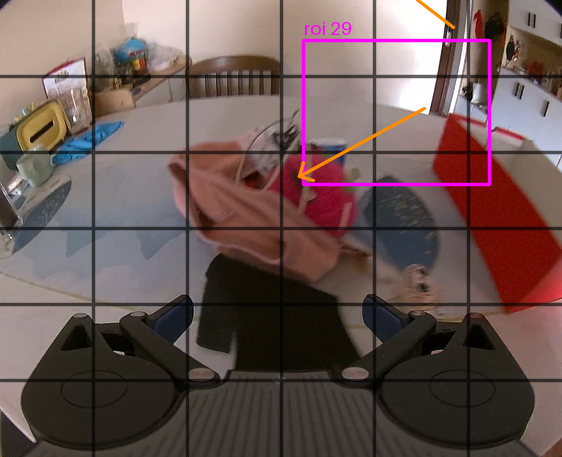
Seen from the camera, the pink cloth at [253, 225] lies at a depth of 216 millimeters.
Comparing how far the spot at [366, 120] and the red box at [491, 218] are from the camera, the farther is the spot at [366, 120].
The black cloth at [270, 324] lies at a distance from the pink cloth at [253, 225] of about 85 millimeters.
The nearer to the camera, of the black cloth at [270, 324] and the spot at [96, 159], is the black cloth at [270, 324].
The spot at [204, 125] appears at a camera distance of 514 millimeters.
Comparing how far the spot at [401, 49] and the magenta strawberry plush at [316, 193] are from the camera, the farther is the spot at [401, 49].
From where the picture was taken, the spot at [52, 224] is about 318 millimeters away.
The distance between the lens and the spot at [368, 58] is 1052 millimeters.
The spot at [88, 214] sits 328 millimeters from the camera.
